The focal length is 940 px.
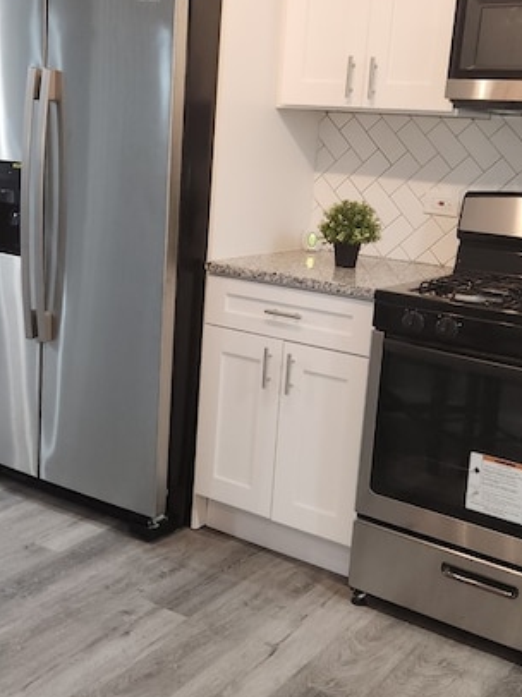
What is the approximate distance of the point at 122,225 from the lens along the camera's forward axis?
2.95 m

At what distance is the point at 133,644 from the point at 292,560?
2.38 feet

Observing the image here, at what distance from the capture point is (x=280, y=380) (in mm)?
2969

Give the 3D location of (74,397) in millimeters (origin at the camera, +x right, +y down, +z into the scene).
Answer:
(-632, 163, 3184)

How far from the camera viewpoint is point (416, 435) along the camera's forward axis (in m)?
2.68

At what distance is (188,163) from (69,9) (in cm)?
62

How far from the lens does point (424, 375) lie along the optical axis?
2.63m

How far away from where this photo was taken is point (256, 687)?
2416 millimetres

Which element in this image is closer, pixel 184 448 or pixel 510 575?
pixel 510 575

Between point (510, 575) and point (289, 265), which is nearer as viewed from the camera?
point (510, 575)

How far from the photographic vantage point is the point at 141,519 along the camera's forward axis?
3.17 metres

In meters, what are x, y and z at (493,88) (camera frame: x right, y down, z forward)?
(0.65, -0.73, 2.64)

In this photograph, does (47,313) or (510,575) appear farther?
(47,313)

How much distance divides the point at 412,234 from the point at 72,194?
1166mm

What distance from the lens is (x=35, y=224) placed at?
120 inches

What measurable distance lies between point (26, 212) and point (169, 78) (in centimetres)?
69

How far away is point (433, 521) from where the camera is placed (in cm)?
269

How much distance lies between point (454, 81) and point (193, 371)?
4.02 ft

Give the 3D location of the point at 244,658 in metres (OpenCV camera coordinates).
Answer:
(-0.05, 0.80, 2.53)

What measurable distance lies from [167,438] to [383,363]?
2.67 feet

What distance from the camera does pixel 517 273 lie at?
2974 millimetres
